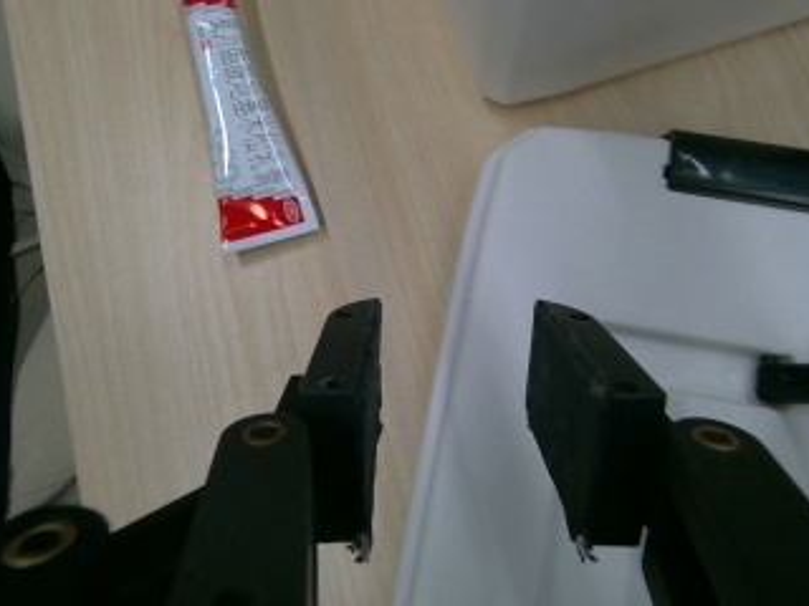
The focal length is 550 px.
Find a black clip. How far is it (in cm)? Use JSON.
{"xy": [790, 178], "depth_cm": 16.0}
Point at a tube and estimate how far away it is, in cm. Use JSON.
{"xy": [249, 130], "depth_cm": 19.5}
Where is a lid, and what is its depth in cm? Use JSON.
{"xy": [653, 266], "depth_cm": 16.5}
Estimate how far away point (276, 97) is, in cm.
21.3
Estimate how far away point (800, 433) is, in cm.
16.7
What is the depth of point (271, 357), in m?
0.19
